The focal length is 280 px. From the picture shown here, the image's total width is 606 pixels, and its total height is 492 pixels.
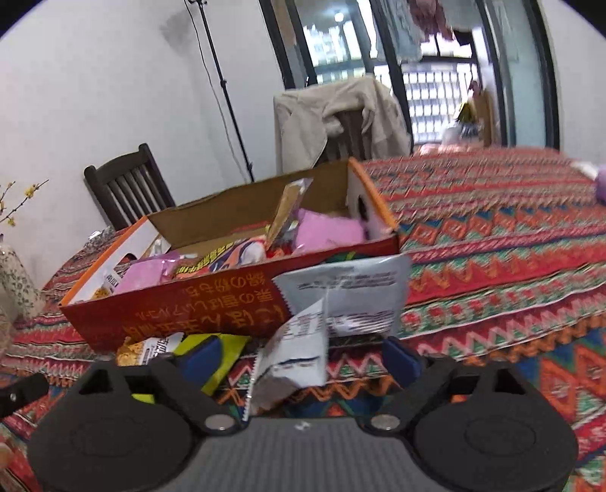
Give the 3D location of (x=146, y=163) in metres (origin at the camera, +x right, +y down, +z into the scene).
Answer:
(-0.671, -0.469, 1.005)

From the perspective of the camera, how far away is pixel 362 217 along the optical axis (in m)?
0.287

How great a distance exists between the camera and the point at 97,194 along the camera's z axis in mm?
722

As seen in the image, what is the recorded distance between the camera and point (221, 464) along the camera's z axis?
0.042 metres

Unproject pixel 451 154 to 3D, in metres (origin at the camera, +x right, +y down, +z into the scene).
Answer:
(0.324, -0.262, 0.519)

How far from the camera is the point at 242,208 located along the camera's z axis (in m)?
0.388

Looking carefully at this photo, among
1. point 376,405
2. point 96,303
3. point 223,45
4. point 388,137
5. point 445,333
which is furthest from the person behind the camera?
point 223,45

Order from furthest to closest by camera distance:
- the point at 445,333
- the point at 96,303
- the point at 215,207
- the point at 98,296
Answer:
the point at 215,207
the point at 98,296
the point at 96,303
the point at 445,333

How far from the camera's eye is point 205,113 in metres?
1.583

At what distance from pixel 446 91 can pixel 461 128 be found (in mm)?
550

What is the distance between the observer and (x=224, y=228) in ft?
1.329

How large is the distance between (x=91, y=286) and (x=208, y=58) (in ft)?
5.429

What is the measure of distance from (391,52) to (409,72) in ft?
5.767

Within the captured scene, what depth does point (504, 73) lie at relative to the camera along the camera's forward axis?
4.342 feet

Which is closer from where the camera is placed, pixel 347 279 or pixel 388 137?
pixel 347 279

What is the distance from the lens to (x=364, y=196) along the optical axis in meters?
0.260

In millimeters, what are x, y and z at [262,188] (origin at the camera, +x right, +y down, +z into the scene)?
(-57, -115, 370)

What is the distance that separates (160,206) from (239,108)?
88.7cm

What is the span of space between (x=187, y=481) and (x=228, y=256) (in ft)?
0.766

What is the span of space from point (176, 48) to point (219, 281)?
196.8cm

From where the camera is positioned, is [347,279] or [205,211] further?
[205,211]

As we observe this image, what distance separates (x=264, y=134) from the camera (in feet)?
5.379
